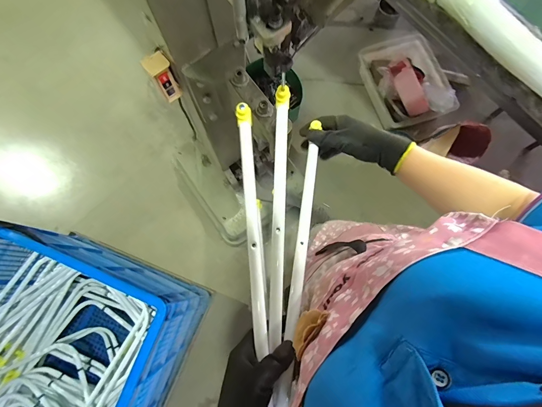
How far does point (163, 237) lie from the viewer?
145.3 cm

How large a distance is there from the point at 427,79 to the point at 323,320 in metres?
1.794

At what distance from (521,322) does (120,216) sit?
5.084 ft

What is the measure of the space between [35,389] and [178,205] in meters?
0.846

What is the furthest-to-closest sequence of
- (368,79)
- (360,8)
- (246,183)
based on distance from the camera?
(360,8) → (368,79) → (246,183)

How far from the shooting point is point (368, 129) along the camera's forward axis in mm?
460

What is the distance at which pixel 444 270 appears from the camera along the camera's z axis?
209 mm

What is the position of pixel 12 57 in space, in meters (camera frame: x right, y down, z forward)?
(-1.408, -0.795, 1.613)

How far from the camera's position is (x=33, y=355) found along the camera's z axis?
3.451 ft

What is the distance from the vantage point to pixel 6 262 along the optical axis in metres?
1.025

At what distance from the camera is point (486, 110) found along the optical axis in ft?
5.771

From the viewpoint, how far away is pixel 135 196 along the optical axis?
4.819 feet

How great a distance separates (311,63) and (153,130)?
93.5cm

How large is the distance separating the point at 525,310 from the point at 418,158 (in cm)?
28.1

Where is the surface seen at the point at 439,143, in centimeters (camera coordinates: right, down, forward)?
(71.2, -25.5, 125.6)

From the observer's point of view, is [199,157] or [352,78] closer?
[199,157]

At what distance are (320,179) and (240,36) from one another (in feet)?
5.479

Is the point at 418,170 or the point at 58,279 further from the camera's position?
the point at 58,279

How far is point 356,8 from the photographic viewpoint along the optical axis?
1.763 metres

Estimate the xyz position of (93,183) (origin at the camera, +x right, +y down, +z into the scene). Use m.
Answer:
(-0.928, -0.105, 1.552)

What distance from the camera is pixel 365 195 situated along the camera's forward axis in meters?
1.850

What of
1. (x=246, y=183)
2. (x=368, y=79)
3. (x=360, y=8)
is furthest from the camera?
(x=360, y=8)

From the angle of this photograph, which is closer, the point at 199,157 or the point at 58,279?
the point at 58,279
